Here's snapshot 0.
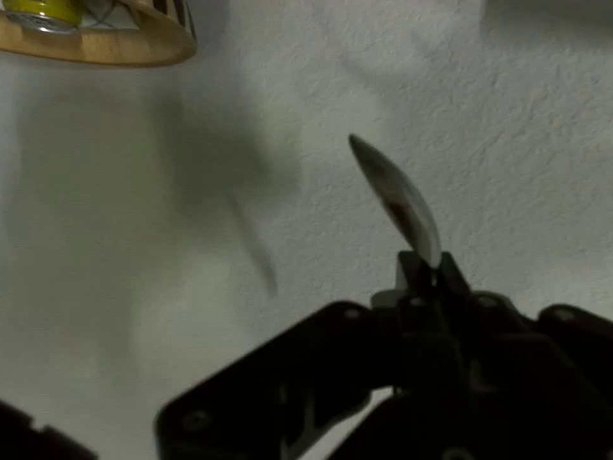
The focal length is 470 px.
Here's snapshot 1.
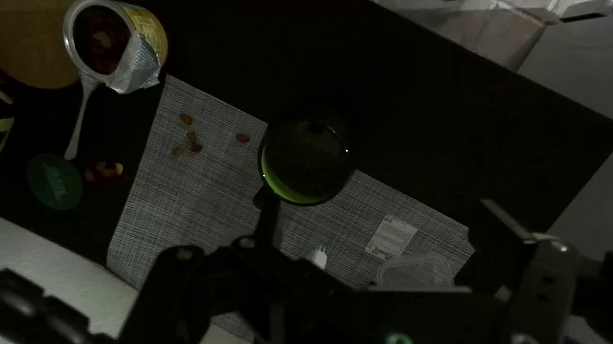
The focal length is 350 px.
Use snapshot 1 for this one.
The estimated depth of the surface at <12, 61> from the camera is 45.8 centimeters.
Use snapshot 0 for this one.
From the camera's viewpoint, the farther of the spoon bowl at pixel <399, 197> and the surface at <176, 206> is the surface at <176, 206>.
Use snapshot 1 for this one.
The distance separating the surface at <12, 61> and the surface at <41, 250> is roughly 28.6 centimeters.
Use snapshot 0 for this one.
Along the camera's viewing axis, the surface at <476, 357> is 11.6 centimeters out.
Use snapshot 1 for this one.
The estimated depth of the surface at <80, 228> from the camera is 54.3 centimeters.
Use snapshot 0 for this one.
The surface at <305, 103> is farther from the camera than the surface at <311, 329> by 38.0 centimeters.
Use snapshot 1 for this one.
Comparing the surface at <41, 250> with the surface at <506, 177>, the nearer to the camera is the surface at <506, 177>.
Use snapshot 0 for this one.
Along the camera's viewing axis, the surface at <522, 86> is 36.7 centimeters out.
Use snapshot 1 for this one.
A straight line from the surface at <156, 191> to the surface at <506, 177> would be 45.5 centimeters long.
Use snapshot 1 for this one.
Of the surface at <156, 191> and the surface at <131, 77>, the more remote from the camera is the surface at <156, 191>.
